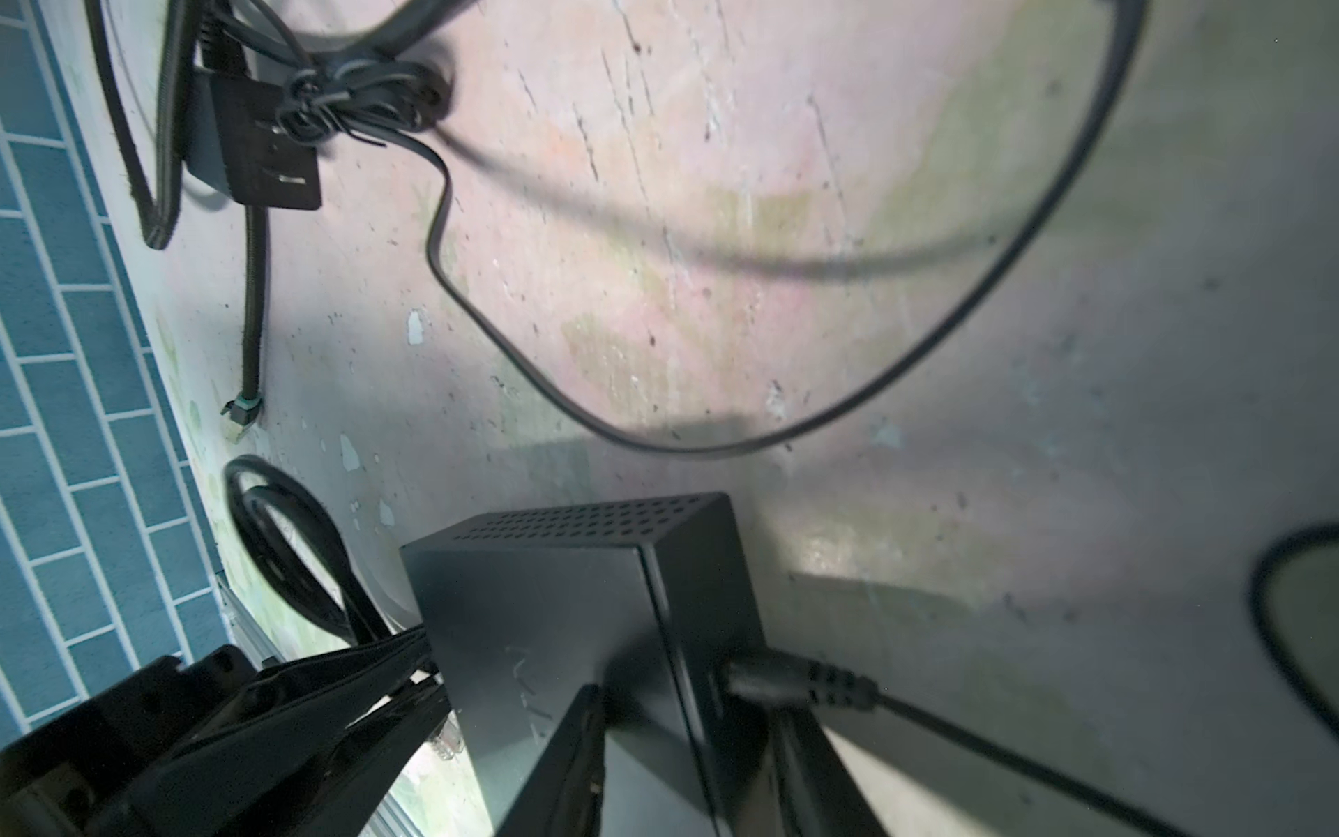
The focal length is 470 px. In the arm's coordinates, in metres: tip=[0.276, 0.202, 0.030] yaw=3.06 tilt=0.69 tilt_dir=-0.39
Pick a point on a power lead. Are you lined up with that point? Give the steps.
Power lead: at (797, 684)
Going straight down, the gripper lands at: (676, 707)
Offset right in the picture ≈ 0.024 m
Offset up in the picture ≈ 0.016 m
Picture right, in the arm's axes = (cos(yaw), sin(yaw)) = (cos(3.06), sin(3.06)) = (-0.997, 0.082)
Picture up, in the arm's axes = (-sin(yaw), cos(yaw)) = (-0.082, -0.997)
Move = offset right × picture right + offset up × picture up = 0.024 × (-0.997, 0.082) + 0.016 × (-0.082, -0.997) = (-0.025, -0.014) m
Target = tip + move = (0.276, 0.202) + (-0.025, -0.014) = (0.251, 0.188) m
Distance to move = √((-0.025)² + (-0.014)²) = 0.029 m
Lined up (within 0.02 m)? 0.029 ≥ 0.02, so no
